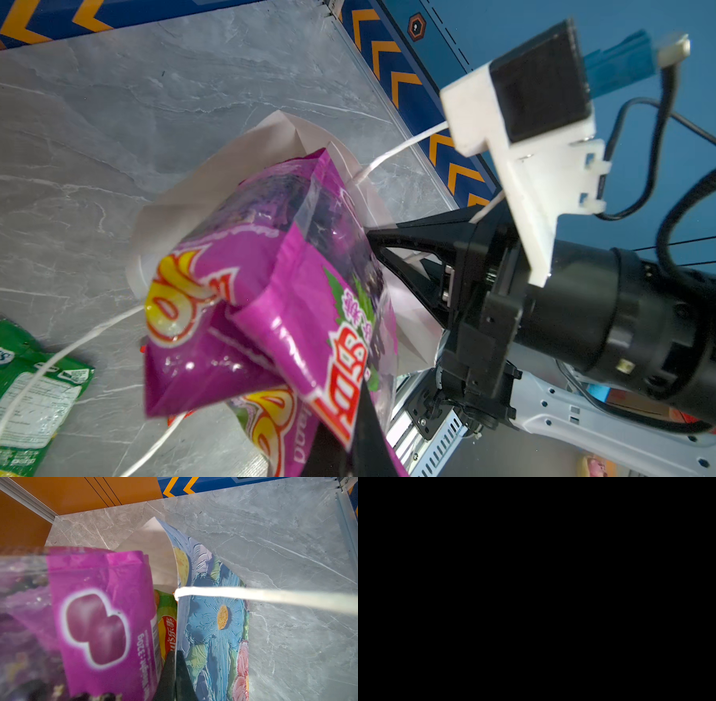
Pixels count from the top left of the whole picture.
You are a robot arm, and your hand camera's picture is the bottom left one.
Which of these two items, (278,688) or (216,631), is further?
(278,688)

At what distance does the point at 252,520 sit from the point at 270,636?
0.318m

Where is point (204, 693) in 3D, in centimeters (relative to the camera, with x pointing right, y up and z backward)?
(3.0, -10.4, -13.0)

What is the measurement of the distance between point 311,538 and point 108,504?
751 millimetres

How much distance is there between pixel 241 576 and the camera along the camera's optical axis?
355 mm

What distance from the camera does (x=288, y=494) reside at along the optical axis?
387mm

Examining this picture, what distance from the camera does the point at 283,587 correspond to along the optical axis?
0.322 metres

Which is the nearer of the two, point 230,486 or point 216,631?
point 216,631

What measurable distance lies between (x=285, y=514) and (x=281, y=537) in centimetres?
7.5

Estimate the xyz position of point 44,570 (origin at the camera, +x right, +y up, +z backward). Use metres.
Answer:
(-0.054, 0.006, -0.052)

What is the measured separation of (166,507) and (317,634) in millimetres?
563

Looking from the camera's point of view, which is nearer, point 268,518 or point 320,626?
point 320,626

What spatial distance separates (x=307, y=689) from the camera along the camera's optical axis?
0.862 ft

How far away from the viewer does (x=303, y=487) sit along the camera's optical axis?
1.252 feet

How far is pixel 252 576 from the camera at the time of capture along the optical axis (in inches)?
13.68

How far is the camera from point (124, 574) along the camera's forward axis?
0.228 ft

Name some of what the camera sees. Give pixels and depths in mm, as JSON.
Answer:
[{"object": "paper bag", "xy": [211, 628], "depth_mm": 152}]

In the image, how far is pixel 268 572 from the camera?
0.340m
